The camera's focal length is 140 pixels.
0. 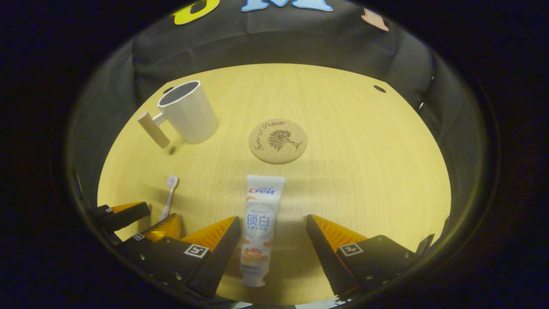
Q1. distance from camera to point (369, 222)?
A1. about 143mm

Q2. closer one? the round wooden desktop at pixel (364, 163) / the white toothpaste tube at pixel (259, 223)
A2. the white toothpaste tube

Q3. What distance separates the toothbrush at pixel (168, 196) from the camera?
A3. about 166mm

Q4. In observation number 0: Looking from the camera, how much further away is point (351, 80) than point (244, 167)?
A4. about 167mm

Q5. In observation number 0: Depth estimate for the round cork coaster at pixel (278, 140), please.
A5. about 213mm

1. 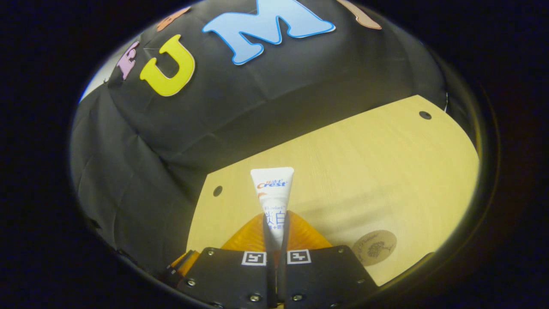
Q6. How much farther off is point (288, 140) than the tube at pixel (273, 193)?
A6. about 392mm

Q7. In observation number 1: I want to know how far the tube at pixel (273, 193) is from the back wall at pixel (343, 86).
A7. about 436mm

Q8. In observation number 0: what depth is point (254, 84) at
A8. about 328mm

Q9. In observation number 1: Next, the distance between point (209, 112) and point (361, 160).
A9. about 534mm

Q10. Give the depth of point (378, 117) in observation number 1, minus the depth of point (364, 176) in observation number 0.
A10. 176mm

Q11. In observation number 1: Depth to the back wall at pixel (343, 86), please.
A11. about 353mm

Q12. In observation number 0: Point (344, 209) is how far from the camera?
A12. about 158mm

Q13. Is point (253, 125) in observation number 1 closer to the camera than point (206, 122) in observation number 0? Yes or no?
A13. no

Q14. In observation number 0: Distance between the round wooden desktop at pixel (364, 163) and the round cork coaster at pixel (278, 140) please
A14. about 149mm

